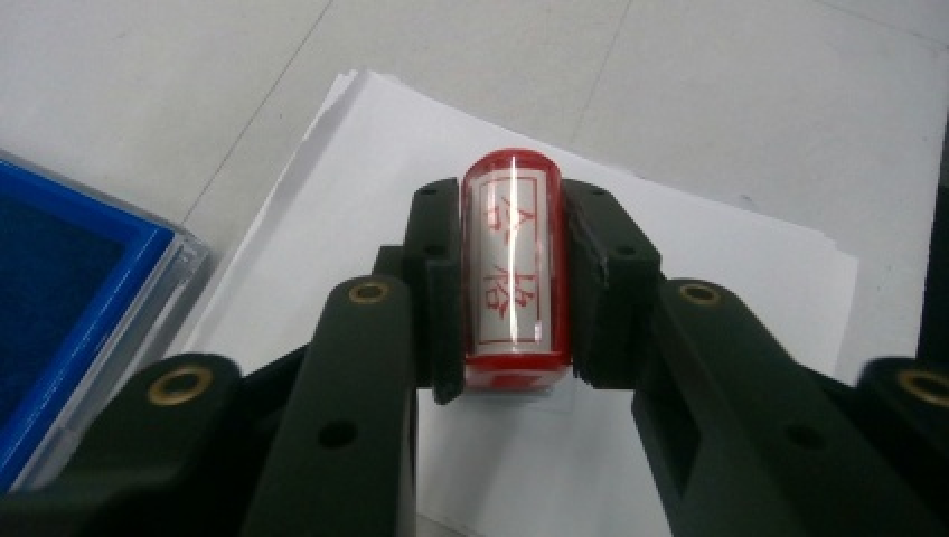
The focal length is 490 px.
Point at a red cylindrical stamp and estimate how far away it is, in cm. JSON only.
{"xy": [511, 202], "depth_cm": 10.4}
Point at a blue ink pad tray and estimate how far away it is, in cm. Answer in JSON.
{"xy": [99, 262], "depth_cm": 11.7}
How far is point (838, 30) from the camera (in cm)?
16.7
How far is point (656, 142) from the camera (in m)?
0.150
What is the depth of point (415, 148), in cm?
14.5
